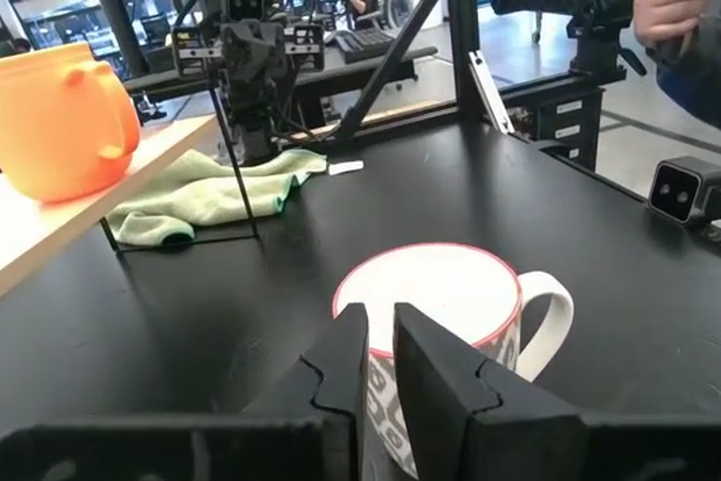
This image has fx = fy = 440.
Question: Along the horizontal axis of the image, is the orange mug left or right of the cup?
1: right
2: left
Answer: 2

Question: Would moving right or moving left take the gripper toward the handle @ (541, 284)?
1: right
2: left
Answer: 1

Question: To place the cup at the orange mug, would a person move it down or up in the picture?
1: down
2: up
Answer: 2

Question: If the gripper moves 20 cm straight forward, do its fingertips overshoot the position level with the cup?
1: No
2: Yes
Answer: 2

